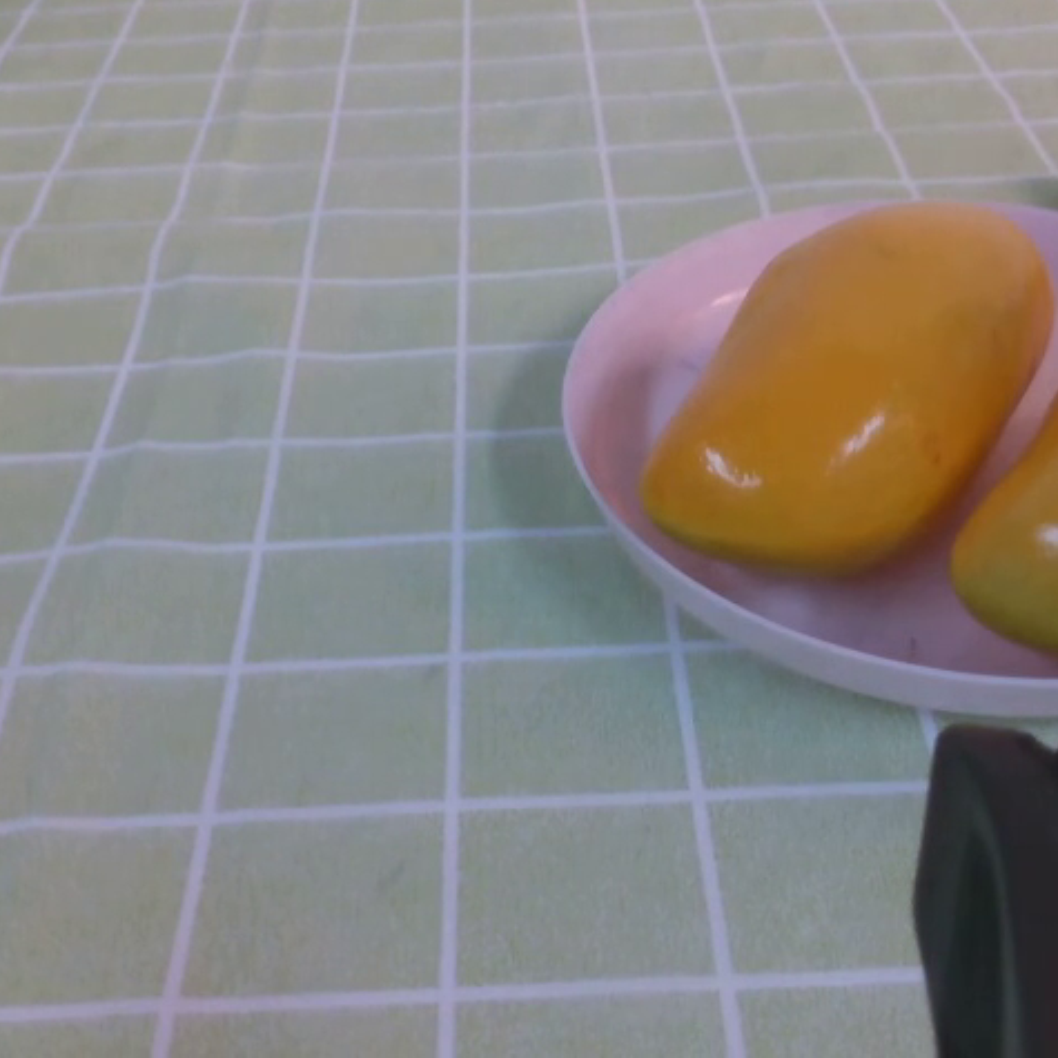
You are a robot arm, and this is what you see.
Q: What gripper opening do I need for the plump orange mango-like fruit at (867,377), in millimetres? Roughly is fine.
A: 64 millimetres
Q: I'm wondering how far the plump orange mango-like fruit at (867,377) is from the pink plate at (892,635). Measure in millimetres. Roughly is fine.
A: 56 millimetres
